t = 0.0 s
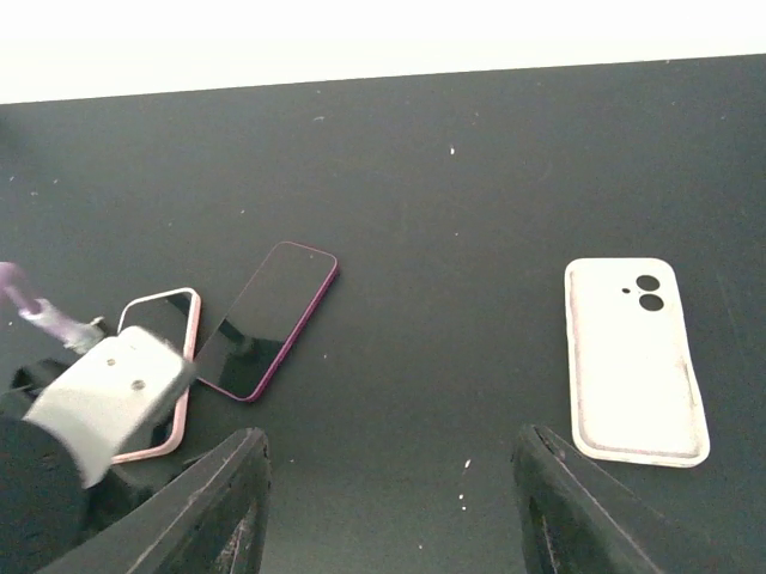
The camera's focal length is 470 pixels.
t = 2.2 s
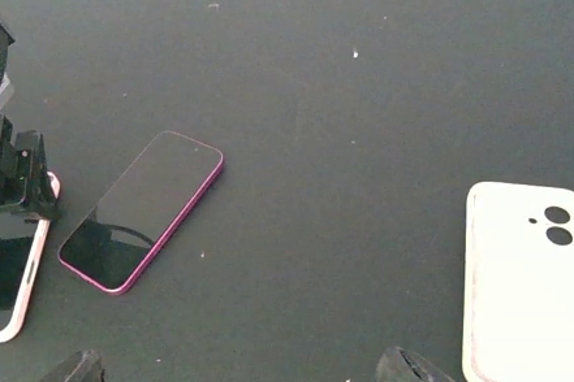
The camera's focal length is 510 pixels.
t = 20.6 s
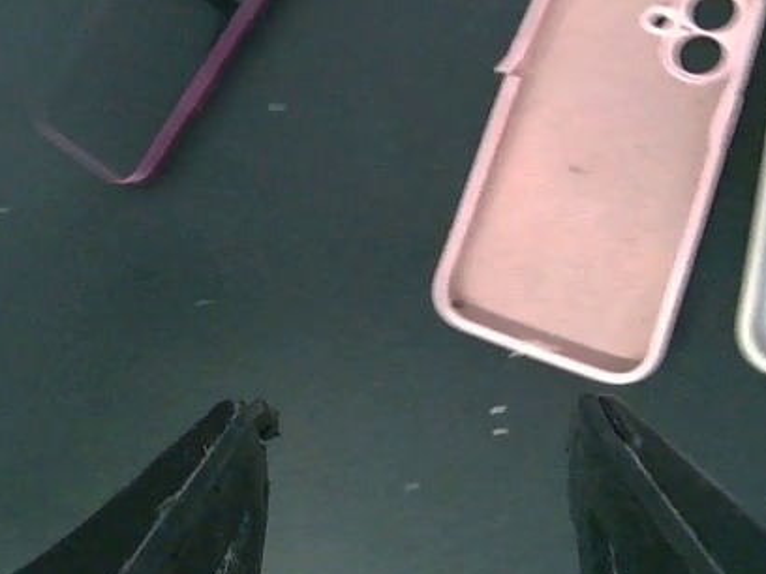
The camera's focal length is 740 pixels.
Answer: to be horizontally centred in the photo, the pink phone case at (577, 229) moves left.
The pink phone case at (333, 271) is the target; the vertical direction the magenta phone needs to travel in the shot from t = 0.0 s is up.
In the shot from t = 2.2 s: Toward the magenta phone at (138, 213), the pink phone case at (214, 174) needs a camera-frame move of 60 millimeters left, 32 millimeters down and 12 millimeters back.
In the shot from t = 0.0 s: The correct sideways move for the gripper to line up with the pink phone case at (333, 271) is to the left.
